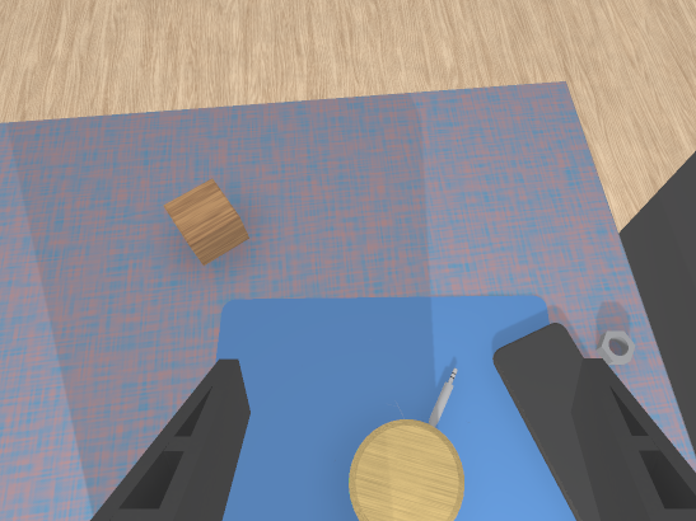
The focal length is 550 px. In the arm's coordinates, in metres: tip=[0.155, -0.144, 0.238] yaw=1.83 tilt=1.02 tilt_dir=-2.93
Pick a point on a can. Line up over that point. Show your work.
Can: at (406, 475)
Going straight down, the gripper lands at: (385, 455)
Gap right in the picture ~ 0.012 m
Gap up in the picture ~ -0.010 m
Picture right, in the arm's axes = (cos(yaw), sin(yaw)) = (cos(1.83), sin(1.83)) = (-0.256, 0.967)
Picture up, in the arm's axes = (-sin(yaw), cos(yaw)) = (-0.967, -0.256)
Move = gap right * picture right + gap up * picture up = 0.012 * (-0.256, 0.967) + (-0.010) * (-0.967, -0.256) = (0.007, 0.014) m
New position = tip + move = (0.155, -0.144) + (0.007, 0.014) = (0.162, -0.130) m
Length of the move = sqrt(0.007**2 + 0.014**2) = 0.016 m
Already lined up (within 0.02 m)? 0.016 < 0.02, so yes
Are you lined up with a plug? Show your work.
Plug: at (442, 400)
Going straight down, the gripper lands at: (385, 455)
Gap right in the picture ~ 0.048 m
Gap up in the picture ~ 0.048 m
Picture right, in the arm's axes = (cos(yaw), sin(yaw)) = (cos(1.83), sin(1.83)) = (-0.256, 0.967)
Picture up, in the arm's axes = (-sin(yaw), cos(yaw)) = (-0.967, -0.256)
Move = gap right * picture right + gap up * picture up = 0.048 * (-0.256, 0.967) + 0.048 * (-0.967, -0.256) = (-0.059, 0.034) m
New position = tip + move = (0.155, -0.144) + (-0.059, 0.034) = (0.096, -0.110) m
Length of the move = sqrt((-0.059)**2 + 0.034**2) = 0.068 m
Lined up (within 0.02 m)? 0.068 >= 0.02, so no
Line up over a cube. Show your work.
Cube: at (208, 221)
Going straight down, the gripper lands at: (385, 455)
Gap right in the picture ~ -0.148 m
Gap up in the picture ~ 0.185 m
Picture right, in the arm's axes = (cos(yaw), sin(yaw)) = (cos(1.83), sin(1.83)) = (-0.256, 0.967)
Picture up, in the arm's axes = (-sin(yaw), cos(yaw)) = (-0.967, -0.256)
Move = gap right * picture right + gap up * picture up = -0.148 * (-0.256, 0.967) + 0.185 * (-0.967, -0.256) = (-0.141, -0.190) m
New position = tip + move = (0.155, -0.144) + (-0.141, -0.190) = (0.014, -0.334) m
Length of the move = sqrt((-0.141)**2 + (-0.190)**2) = 0.237 m
Already lined up (within 0.02 m)? 0.237 >= 0.02, so no
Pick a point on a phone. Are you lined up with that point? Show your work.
Phone: at (546, 408)
Going straight down, the gripper lands at: (385, 455)
Gap right in the picture ~ 0.131 m
Gap up in the picture ~ 0.043 m
Picture right, in the arm's axes = (cos(yaw), sin(yaw)) = (cos(1.83), sin(1.83)) = (-0.256, 0.967)
Picture up, in the arm's axes = (-sin(yaw), cos(yaw)) = (-0.967, -0.256)
Move = gap right * picture right + gap up * picture up = 0.131 * (-0.256, 0.967) + 0.043 * (-0.967, -0.256) = (-0.075, 0.116) m
New position = tip + move = (0.155, -0.144) + (-0.075, 0.116) = (0.080, -0.028) m
Length of the move = sqrt((-0.075)**2 + 0.116**2) = 0.138 m
Lined up (within 0.02 m)? 0.138 >= 0.02, so no
